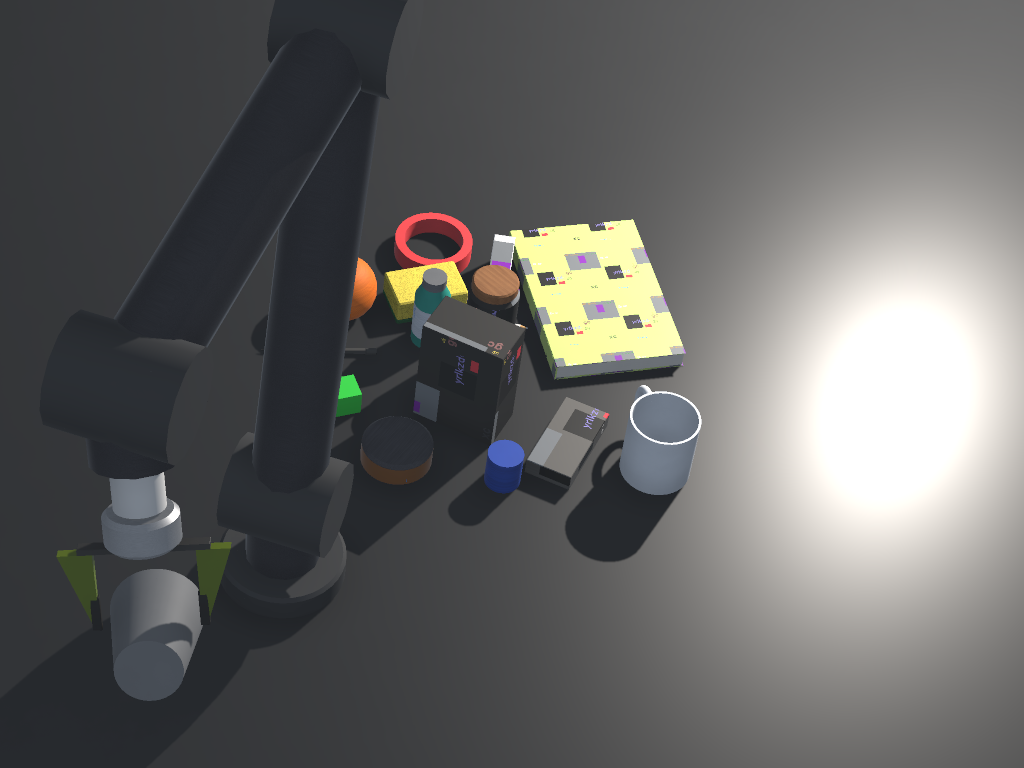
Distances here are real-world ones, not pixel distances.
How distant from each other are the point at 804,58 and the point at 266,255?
34.87 inches

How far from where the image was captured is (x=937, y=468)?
2.97 metres

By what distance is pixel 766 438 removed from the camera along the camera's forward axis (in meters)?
2.97

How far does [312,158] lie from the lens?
2242 mm

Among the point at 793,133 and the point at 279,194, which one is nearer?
the point at 279,194

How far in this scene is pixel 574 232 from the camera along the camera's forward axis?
3155 millimetres

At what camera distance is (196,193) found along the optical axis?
2.20 metres

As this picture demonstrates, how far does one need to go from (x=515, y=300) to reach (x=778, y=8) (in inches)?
34.33

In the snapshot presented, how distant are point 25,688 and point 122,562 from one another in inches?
7.85

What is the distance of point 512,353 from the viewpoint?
2.83 metres

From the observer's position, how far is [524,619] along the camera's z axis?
8.989 feet

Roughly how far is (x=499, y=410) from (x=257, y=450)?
1.276 feet

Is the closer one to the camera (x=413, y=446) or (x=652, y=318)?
(x=413, y=446)

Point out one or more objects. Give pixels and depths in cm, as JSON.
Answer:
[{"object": "book", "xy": [595, 299], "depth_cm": 307.4}, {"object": "box", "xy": [468, 370], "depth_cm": 284.5}]

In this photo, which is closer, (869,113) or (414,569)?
(414,569)

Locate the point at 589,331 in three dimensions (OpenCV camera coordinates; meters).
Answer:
(0.097, -0.066, 3.033)

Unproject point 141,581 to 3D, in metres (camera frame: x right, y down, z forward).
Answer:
(-0.347, 0.185, 2.274)

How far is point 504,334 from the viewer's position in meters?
2.83
